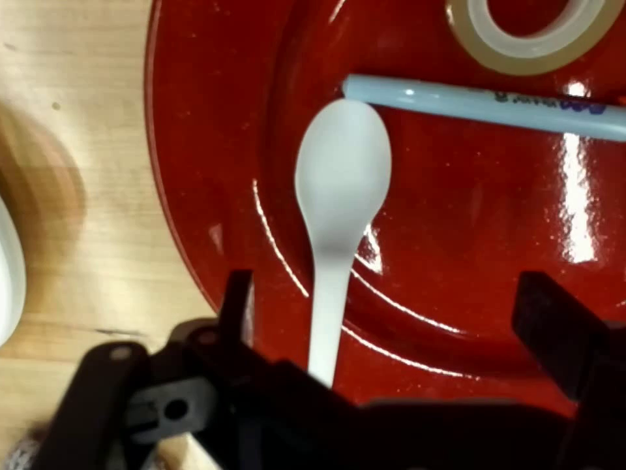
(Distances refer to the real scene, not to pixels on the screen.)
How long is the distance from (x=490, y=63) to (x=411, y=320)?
0.10 m

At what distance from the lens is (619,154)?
0.533 feet

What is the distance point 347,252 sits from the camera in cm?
18.3

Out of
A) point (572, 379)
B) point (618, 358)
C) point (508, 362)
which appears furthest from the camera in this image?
point (508, 362)

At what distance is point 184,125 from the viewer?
6.08 inches

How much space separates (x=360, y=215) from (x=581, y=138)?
77 mm

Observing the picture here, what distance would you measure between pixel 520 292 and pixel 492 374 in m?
0.06

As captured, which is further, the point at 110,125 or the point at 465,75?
the point at 110,125

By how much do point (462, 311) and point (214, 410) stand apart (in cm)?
11.9

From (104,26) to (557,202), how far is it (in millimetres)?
170

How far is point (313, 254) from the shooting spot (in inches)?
7.28

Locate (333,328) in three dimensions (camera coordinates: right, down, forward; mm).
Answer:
(8, 38, 194)

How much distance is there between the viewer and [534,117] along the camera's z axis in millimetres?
152

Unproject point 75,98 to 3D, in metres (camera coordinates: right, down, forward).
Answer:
(-0.089, -0.051, 0.177)

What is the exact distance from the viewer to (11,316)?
204 millimetres

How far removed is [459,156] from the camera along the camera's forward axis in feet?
0.55

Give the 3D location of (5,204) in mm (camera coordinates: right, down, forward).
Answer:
(-133, -13, 202)

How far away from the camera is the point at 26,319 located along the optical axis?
0.23 meters

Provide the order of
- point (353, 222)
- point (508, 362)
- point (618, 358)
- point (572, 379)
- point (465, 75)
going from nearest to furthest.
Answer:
point (618, 358) → point (572, 379) → point (465, 75) → point (353, 222) → point (508, 362)

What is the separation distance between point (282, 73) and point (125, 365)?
0.10m

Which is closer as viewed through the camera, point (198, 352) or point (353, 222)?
point (198, 352)

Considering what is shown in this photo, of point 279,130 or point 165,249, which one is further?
point 165,249

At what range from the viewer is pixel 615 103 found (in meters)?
0.15
